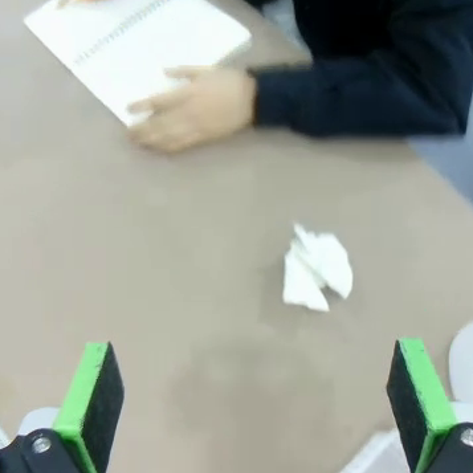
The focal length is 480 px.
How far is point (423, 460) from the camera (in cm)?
10.2
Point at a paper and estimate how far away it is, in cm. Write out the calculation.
Pixel: (315, 259)
Endpoints: (309, 307), (328, 233)
Size in pixels = sqrt((328 - 309)^2 + (307 - 233)^2) = 76 px
Real size: about 8.6 cm
Distance = focal length * real size / size in pixels = 480 * 8.6 / 76 = 54.3 cm
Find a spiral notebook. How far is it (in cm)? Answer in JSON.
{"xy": [118, 41], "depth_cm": 58.8}
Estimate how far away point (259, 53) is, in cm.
60.6
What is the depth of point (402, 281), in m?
0.540
